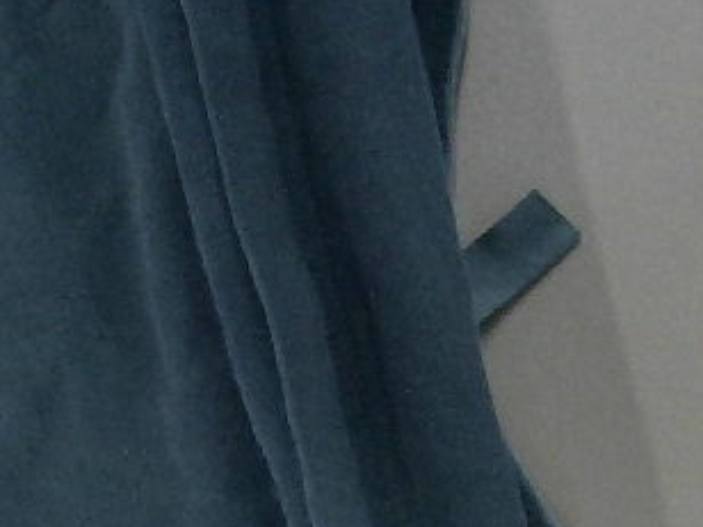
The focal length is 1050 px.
<question>What's the range from the camera to point column 288, row 270? A rough figure will do.</question>
<answer>10in</answer>
<question>Can you estimate how far point column 644, row 28 is from point column 446, row 416? A rough figure will do.</question>
<answer>4in</answer>
<question>Find the distance between point column 288, row 270 and point column 213, row 206. A rough figure will do.</question>
<answer>1in</answer>
<question>Is point column 446, row 416 more than 20in from where the picture was taken? (Y/N)</question>
<answer>N</answer>
<question>please estimate depth for point column 300, row 160
A rough figure will do.</question>
<answer>10in</answer>
<question>Need depth of point column 644, row 28 from the camera. A rough figure will do.</question>
<answer>10in</answer>
<question>Straight-line distance, point column 380, row 327 to point column 300, row 160? A rough figure will do.</question>
<answer>2in</answer>
<question>depth from camera for point column 213, row 206
A rough figure will do.</question>
<answer>10in</answer>
